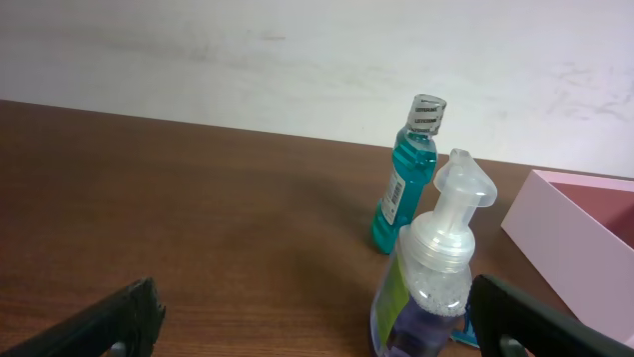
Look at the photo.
Work out whether pixel x=54, y=208 or pixel x=460, y=145 is the more distant one. Answer: pixel x=460, y=145
From where this photo was taken, how far away is pixel x=489, y=217? (in m) Leave out the unit. Answer: 0.469
For this image, determine the depth of pixel x=77, y=170. (in m) Leave out the unit. Answer: 0.425
Can you tell if pixel x=604, y=266 is closer to the camera than pixel x=503, y=125? Yes or no? Answer: yes
Taking depth into account, what's the distance between pixel x=132, y=309 and pixel x=604, y=266? (in m) Leave out the unit. Answer: 0.404
